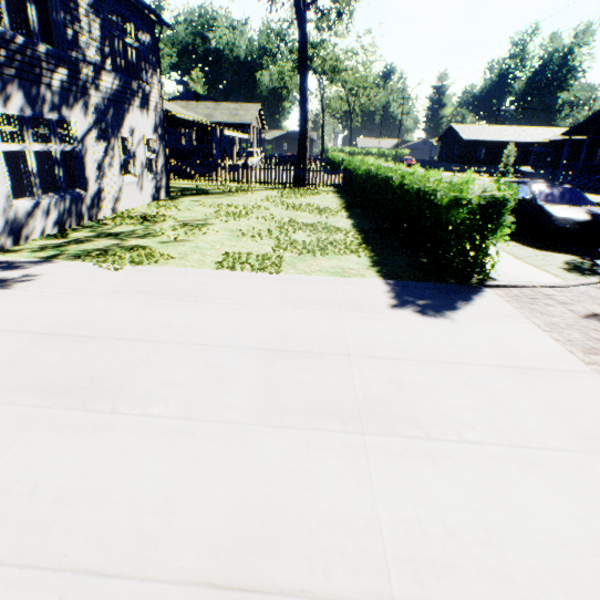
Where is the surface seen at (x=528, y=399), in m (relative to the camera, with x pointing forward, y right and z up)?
(3.76, 2.31, -1.00)

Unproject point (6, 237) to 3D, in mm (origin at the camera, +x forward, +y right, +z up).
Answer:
(7410, -6443, 1376)

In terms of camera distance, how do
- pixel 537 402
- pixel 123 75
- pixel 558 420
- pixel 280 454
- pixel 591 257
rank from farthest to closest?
pixel 123 75 > pixel 591 257 > pixel 537 402 > pixel 558 420 > pixel 280 454

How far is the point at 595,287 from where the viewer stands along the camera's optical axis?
7009 millimetres

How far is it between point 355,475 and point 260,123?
152 feet

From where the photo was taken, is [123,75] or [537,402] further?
[123,75]

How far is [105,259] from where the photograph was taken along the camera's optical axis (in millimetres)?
7079

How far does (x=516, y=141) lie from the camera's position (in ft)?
165

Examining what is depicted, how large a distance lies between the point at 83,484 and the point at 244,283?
4137 millimetres

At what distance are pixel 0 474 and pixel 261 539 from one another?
1.96m

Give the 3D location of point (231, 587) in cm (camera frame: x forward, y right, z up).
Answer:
(202, -38, -159)

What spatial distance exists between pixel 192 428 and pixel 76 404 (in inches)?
45.5

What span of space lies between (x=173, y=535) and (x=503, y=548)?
2.06m

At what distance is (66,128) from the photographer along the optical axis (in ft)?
30.7

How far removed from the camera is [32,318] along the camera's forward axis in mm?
4669

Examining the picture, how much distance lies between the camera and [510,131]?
53497mm

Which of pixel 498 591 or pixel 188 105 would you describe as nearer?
pixel 498 591

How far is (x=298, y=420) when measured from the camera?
3.25 meters

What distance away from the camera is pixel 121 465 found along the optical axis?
267cm

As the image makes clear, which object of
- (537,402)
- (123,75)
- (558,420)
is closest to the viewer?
(558,420)

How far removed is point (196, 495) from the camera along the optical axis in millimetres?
2499

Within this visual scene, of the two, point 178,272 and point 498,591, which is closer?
point 498,591

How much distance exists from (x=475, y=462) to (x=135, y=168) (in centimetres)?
1385
